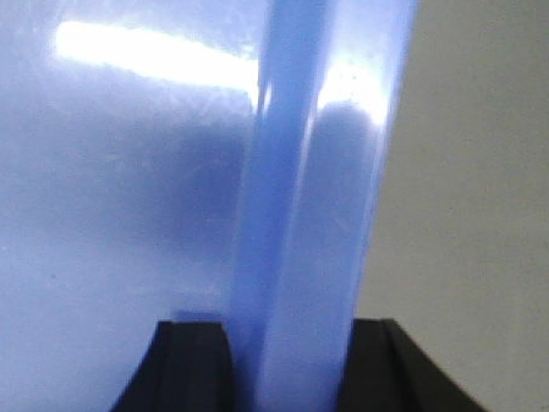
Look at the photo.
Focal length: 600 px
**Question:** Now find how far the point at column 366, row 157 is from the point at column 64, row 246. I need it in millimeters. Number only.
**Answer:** 69

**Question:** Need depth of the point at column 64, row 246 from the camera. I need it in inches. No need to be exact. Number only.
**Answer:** 5

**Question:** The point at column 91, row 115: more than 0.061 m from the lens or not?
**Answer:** Yes

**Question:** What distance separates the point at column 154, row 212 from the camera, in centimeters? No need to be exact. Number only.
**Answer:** 13

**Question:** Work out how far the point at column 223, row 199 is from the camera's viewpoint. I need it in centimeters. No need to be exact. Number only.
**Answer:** 13

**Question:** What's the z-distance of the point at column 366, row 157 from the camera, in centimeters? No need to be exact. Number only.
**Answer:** 10

